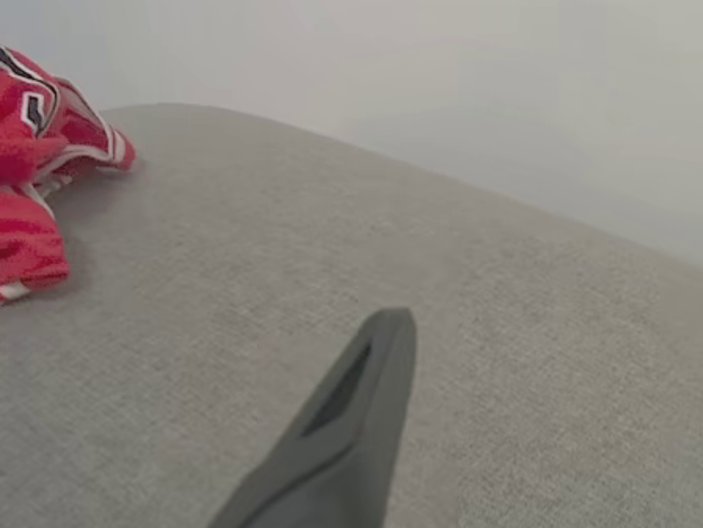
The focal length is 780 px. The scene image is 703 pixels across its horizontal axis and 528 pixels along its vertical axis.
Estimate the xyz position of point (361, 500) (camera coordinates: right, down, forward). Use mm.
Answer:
(1, 25, 86)

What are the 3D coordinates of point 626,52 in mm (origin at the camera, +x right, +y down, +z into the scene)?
(187, -146, 500)

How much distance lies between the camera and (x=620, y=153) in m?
0.536

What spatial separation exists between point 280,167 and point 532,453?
256mm

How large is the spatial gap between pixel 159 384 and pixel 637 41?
374 millimetres

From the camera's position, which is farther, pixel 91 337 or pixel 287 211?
pixel 287 211

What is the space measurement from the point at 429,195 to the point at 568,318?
13.2 cm

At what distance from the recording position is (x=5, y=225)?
341 mm

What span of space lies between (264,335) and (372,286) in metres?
0.050

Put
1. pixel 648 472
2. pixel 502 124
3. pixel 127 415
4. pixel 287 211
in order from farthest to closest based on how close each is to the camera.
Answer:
pixel 502 124
pixel 287 211
pixel 127 415
pixel 648 472

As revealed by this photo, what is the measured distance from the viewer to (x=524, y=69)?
0.558 metres

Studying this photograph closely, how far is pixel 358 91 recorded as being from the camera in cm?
65.7

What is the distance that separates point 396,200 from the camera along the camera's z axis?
0.409 metres

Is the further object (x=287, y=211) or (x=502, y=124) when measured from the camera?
(x=502, y=124)

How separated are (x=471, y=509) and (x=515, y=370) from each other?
0.064m

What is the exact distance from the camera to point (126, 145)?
0.454 meters

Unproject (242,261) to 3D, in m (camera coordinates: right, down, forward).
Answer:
(-0.046, -0.002, 0.364)

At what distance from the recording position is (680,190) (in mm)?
517

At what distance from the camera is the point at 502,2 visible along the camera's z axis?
0.547 m

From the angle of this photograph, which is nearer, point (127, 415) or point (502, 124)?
point (127, 415)

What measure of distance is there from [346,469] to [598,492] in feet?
0.554

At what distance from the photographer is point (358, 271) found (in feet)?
1.152

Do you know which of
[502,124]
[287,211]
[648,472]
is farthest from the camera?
[502,124]
